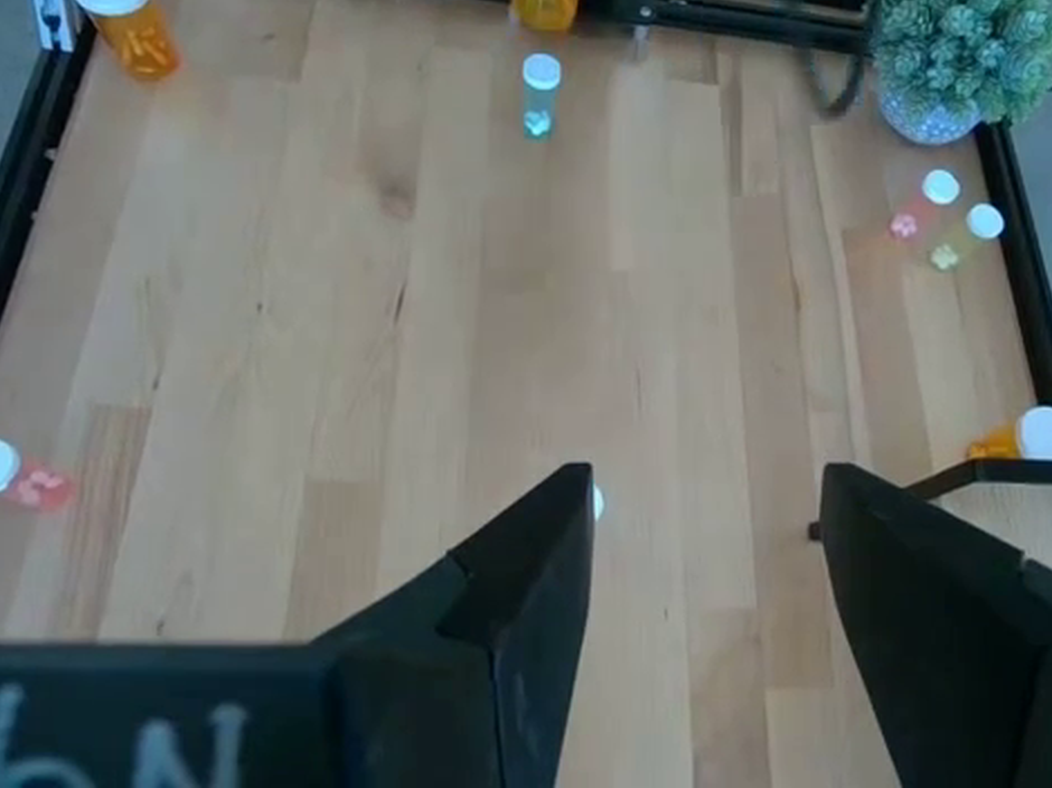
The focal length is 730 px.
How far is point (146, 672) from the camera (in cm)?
3.4
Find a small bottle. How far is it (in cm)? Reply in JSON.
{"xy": [538, 68], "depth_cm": 51.2}
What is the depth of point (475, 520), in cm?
45.1
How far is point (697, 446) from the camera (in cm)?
49.7
